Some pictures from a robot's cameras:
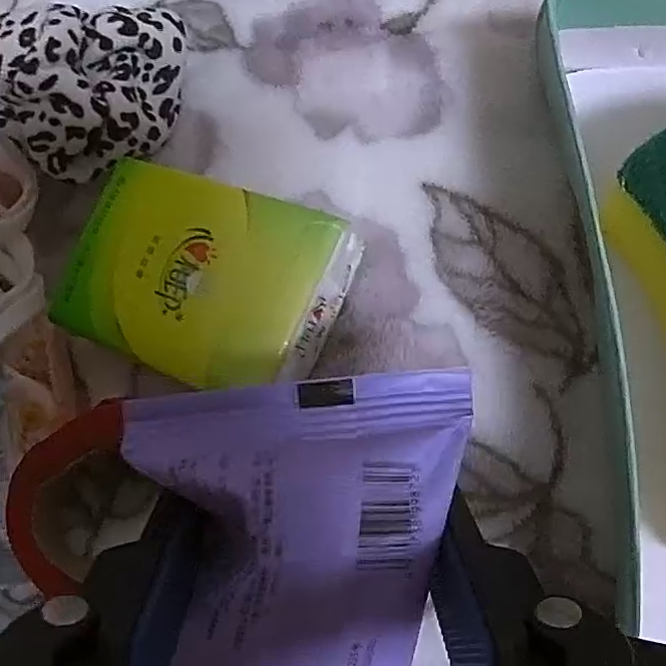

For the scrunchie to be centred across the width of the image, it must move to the right.
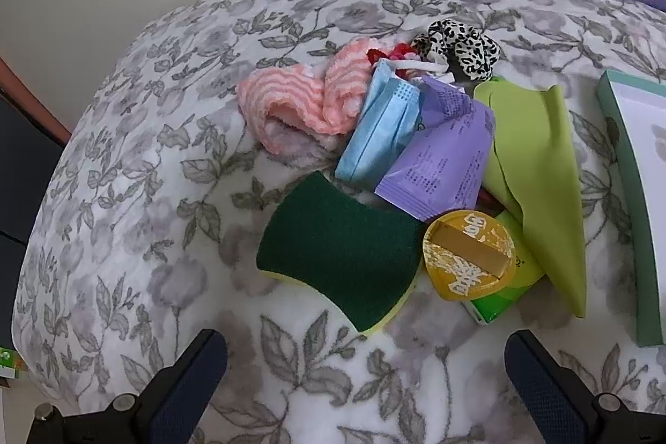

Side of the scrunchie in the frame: right.
